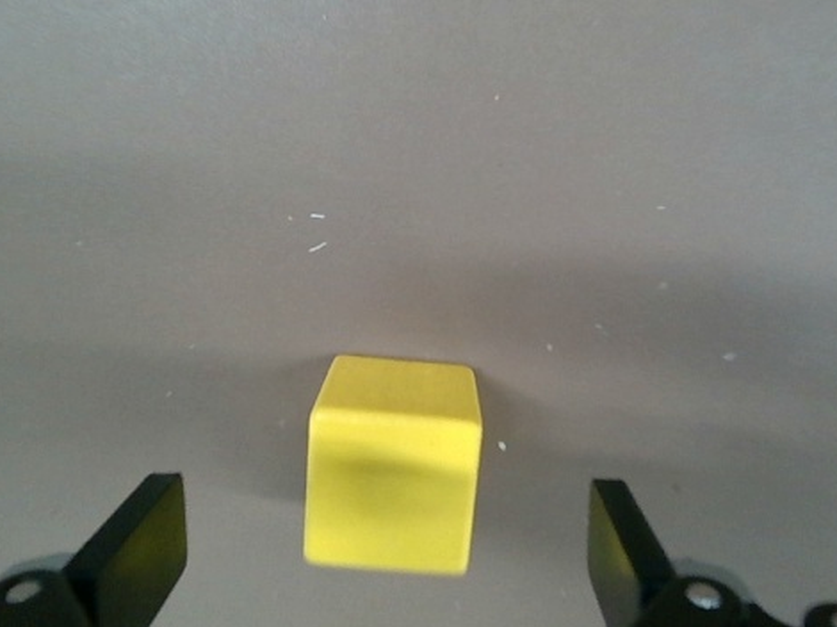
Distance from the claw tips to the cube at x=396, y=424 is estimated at 3.5 centimeters.
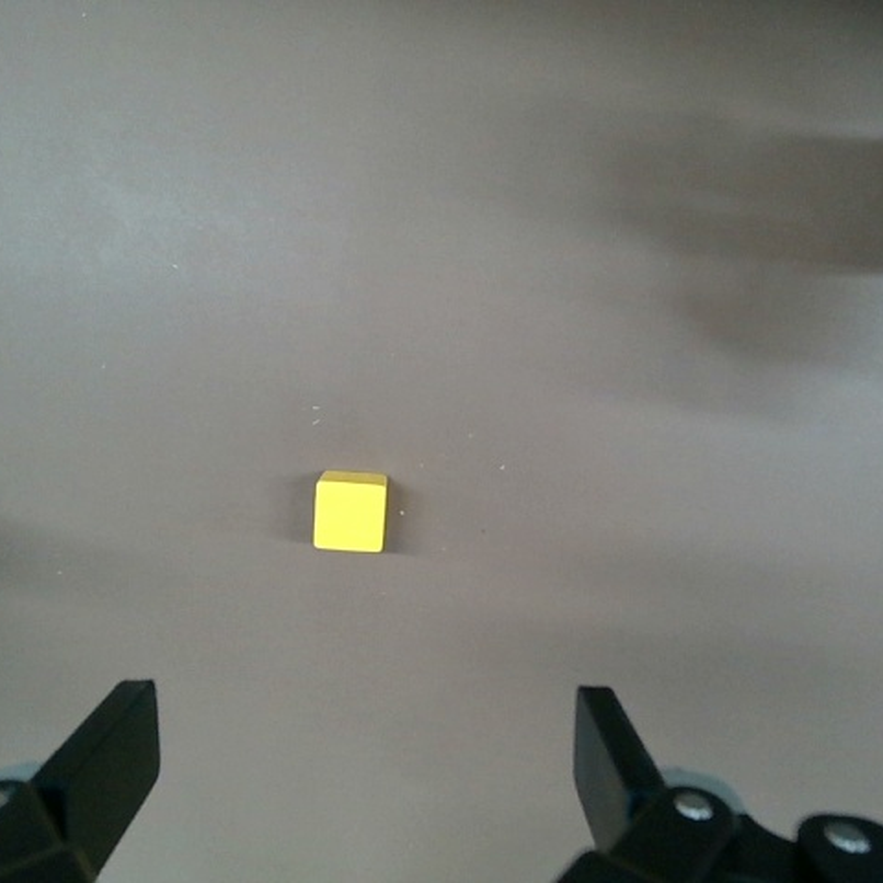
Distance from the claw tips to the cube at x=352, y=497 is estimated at 34.6 centimeters.
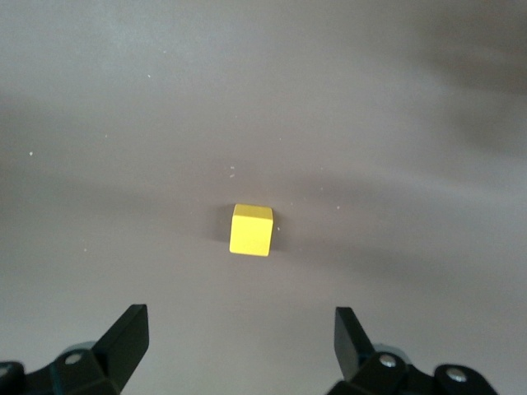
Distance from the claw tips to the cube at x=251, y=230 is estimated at 22.7 centimeters.
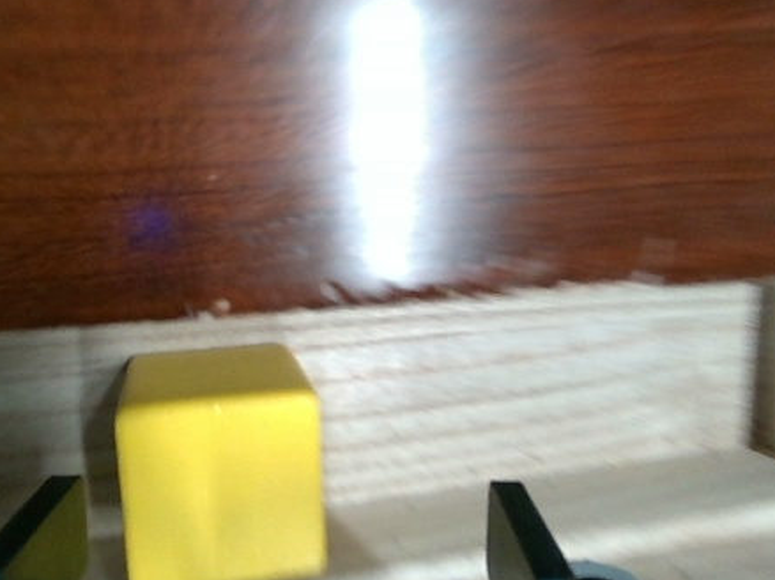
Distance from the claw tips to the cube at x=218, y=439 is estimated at 2.4 centimeters.
